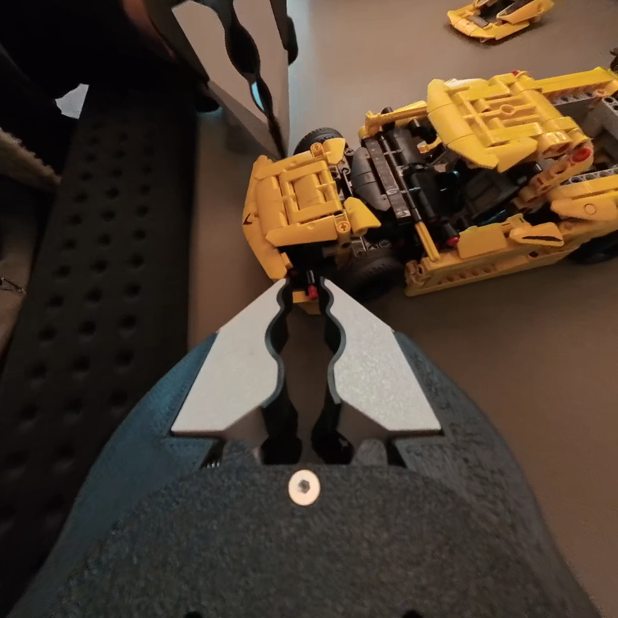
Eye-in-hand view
Question: How far from the camera would you say the small red pin near (x=312, y=291) is?
Answer: Its depth is about 14.2 cm.

Question: What's the depth to the dark perforated mat near (x=93, y=267)?
Answer: Maybe 17.0 cm.

Question: I'm trying to tell which is farther from the camera, point (x=359, y=351) or point (x=268, y=101).
Answer: Point (x=268, y=101), it's more distant.

Question: I'd like the distance from the camera to point (x=4, y=196).
Answer: It's about 22.9 cm away.

